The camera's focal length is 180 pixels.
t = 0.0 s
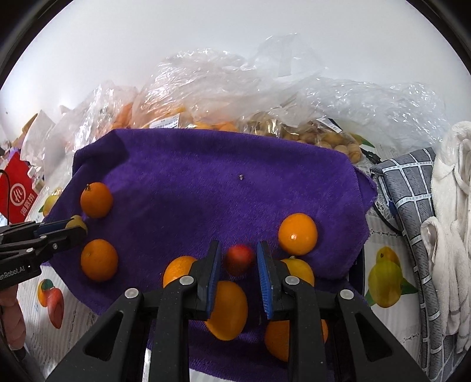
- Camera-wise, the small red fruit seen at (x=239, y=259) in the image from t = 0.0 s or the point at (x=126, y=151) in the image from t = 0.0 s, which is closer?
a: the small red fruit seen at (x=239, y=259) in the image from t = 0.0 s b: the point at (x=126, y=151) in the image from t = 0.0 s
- a
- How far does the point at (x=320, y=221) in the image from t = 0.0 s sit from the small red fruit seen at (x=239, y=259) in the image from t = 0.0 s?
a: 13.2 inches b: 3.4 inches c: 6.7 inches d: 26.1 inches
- b
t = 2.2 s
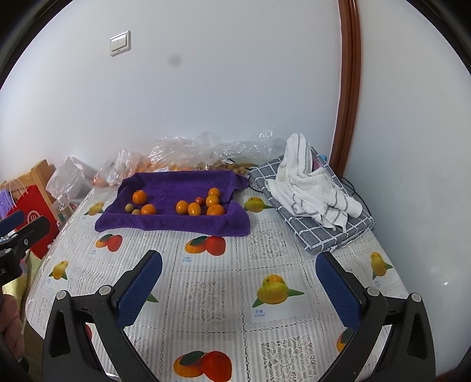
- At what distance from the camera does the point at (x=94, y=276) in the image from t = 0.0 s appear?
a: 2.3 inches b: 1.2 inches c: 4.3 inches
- c
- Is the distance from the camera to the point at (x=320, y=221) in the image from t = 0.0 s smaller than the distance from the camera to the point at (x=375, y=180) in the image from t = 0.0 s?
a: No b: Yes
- b
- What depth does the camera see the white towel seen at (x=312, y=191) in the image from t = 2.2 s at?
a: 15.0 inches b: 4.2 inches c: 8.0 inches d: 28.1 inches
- a
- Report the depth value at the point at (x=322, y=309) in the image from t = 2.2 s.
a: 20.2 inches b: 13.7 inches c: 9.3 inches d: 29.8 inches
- c
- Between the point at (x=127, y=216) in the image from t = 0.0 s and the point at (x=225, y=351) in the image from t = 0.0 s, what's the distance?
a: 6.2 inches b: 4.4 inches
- a
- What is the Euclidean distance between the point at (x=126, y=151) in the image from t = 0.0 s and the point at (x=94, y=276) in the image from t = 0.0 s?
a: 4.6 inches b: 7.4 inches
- b
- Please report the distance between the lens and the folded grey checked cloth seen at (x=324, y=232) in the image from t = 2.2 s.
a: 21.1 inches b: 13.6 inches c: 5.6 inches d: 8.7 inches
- b
